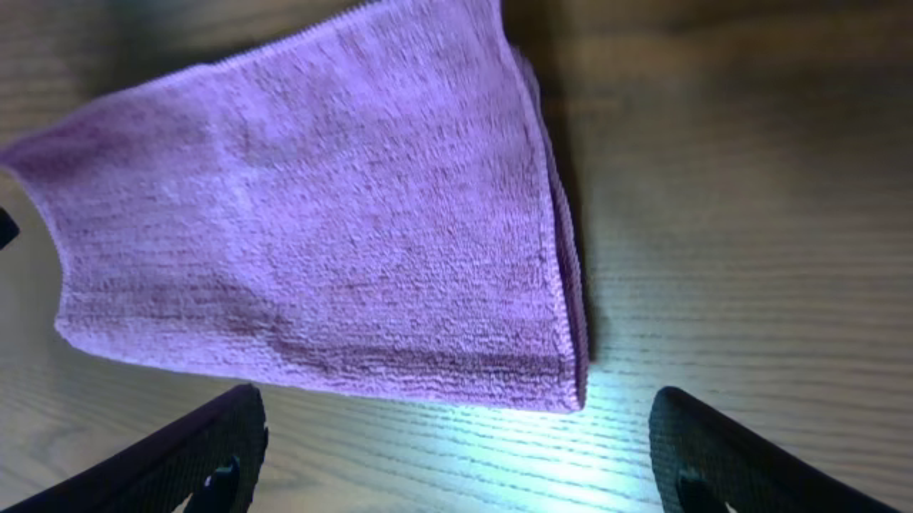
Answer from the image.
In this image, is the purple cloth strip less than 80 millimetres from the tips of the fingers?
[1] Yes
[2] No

[2]

